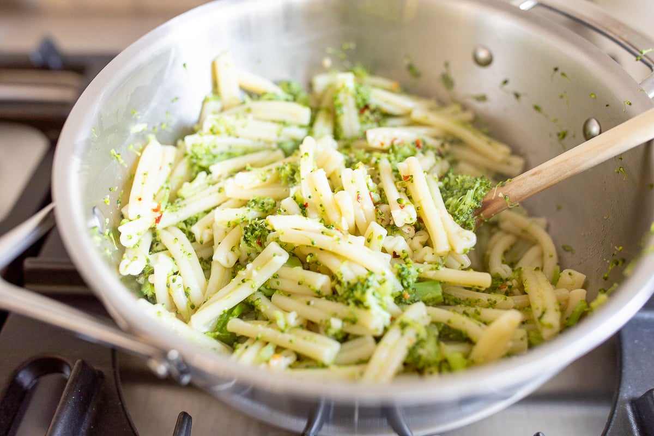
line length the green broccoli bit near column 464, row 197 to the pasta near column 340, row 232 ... 2.5 inches
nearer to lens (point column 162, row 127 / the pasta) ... The pasta
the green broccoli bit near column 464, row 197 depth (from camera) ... 12.9 inches
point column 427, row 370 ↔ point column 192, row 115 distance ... 7.4 inches
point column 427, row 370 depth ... 10.8 inches
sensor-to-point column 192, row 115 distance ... 14.7 inches
